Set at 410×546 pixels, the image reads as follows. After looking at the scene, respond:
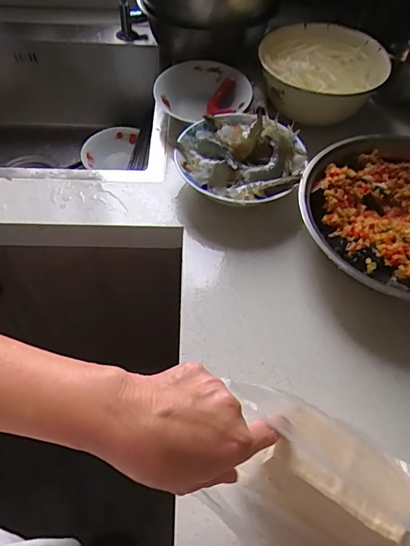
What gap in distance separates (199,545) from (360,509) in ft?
0.472

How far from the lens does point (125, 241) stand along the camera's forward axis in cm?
57.8

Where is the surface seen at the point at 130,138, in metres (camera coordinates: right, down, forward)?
(-0.158, -0.284, 0.883)

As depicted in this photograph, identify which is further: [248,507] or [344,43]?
[344,43]

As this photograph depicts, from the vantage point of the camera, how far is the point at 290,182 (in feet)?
1.732

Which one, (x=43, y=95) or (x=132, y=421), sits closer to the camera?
(x=132, y=421)

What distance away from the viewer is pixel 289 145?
1.873 ft

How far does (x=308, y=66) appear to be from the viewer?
648 mm

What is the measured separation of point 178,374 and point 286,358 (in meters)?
0.203

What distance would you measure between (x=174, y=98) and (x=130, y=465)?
600 millimetres

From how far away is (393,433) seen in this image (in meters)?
0.414

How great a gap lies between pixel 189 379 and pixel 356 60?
625mm

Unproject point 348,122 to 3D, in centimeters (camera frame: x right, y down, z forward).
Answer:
(25.0, -26.3, 72.7)

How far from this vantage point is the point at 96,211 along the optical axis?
0.568 meters

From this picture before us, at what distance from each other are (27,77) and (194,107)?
42.9 cm

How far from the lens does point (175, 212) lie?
562 millimetres

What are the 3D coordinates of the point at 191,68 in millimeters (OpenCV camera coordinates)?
(-22, -332, 679)

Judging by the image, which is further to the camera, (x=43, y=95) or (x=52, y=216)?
(x=43, y=95)

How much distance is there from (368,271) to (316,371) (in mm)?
127

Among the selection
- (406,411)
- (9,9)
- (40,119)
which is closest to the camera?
(406,411)

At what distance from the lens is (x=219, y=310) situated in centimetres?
49.4

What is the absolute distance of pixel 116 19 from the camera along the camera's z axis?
0.845 meters

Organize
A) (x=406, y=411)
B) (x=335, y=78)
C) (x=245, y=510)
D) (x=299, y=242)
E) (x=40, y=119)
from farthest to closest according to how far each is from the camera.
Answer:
(x=40, y=119), (x=335, y=78), (x=299, y=242), (x=406, y=411), (x=245, y=510)
